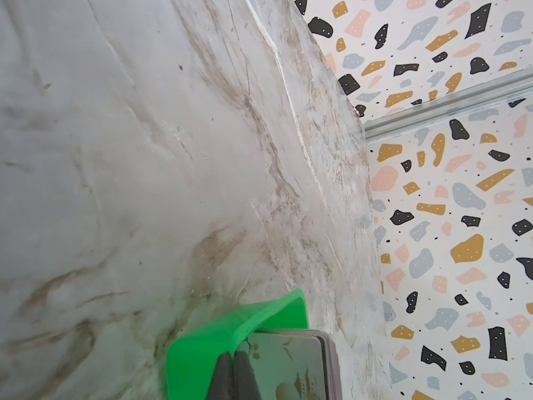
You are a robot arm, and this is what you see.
How far should the fingers shift up or down, in the wrist frame, to be in line with the bright green tray located at [186, 379]? Report lengths in centimetres. Answer in a sentence. In the wrist view, the vertical jog that puts the tool tip in line with the bright green tray located at [186, 379] is 2.3 cm down.
How much do the fingers need to go left or right to get in line with the bright green tray located at [186, 379]? Report lengths in centimetres. Answer in a sentence. The left/right gap between the gripper fingers and the bright green tray located at [186, 379] measures 1.9 cm to the left.
